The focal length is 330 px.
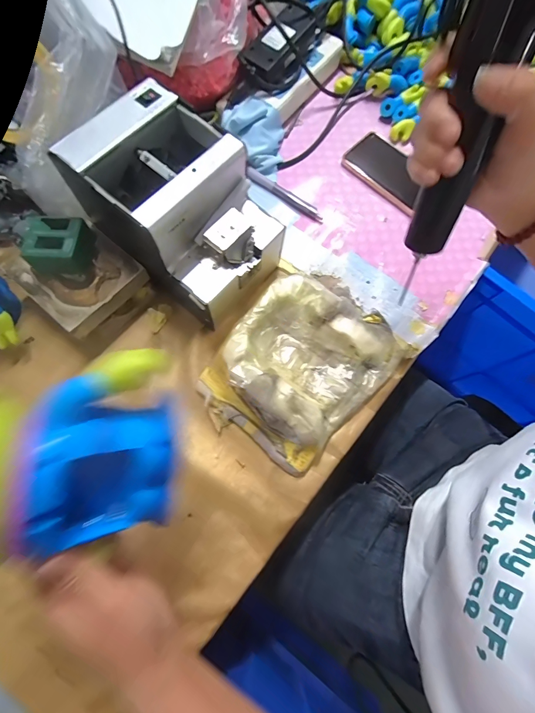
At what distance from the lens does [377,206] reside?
0.472 meters

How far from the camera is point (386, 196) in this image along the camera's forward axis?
1.559 feet

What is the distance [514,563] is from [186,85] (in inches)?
24.48

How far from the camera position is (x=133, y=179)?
1.151ft

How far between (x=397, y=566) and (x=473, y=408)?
265 mm

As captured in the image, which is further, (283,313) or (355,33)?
(355,33)

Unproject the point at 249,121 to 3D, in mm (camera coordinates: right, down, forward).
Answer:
(-25, -329, 466)

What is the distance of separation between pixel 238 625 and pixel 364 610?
276 millimetres

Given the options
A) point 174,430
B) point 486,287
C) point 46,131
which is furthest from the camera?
point 486,287

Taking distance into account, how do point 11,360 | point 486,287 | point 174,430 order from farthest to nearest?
point 486,287 → point 11,360 → point 174,430

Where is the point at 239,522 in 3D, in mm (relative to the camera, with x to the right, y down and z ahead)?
(-29, 171, 345)

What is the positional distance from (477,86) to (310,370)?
265mm

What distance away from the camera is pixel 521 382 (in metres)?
0.603

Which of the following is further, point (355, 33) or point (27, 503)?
point (355, 33)

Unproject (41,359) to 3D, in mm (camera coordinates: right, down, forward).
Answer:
(-264, 3, 392)

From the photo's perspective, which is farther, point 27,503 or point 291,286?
point 291,286

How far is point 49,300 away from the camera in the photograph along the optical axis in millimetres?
354

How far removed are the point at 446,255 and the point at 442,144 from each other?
0.274 meters

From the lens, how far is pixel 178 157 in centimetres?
36.5

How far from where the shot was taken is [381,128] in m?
0.524

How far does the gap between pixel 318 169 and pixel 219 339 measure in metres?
0.302

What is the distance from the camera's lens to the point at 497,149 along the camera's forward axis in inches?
8.85

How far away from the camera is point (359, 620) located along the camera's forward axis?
0.385 m
